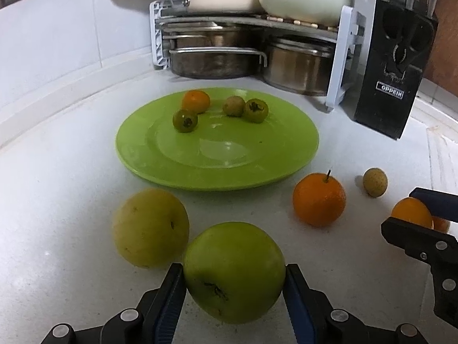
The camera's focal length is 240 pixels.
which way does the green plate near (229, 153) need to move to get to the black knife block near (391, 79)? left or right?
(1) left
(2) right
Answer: 2
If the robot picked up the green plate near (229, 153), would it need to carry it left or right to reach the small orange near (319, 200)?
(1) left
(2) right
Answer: 2
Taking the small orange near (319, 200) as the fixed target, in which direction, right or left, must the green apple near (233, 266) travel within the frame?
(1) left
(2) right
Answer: 2
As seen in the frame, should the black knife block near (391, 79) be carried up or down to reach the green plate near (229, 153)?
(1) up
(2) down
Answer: 2
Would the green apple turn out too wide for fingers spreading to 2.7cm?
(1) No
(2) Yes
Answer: 2
